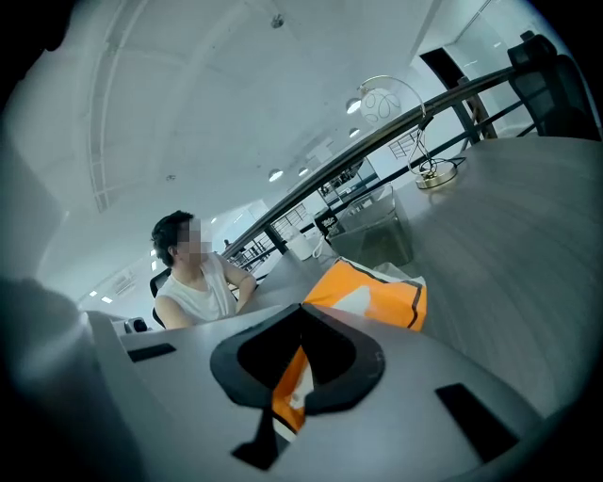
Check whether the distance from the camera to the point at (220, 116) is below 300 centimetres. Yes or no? Yes
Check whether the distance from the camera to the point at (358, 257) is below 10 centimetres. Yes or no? No
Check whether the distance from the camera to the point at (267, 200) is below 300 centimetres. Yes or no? No
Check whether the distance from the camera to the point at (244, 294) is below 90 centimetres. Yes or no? Yes
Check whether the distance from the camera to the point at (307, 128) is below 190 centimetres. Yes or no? No
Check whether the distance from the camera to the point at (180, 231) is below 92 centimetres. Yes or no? Yes
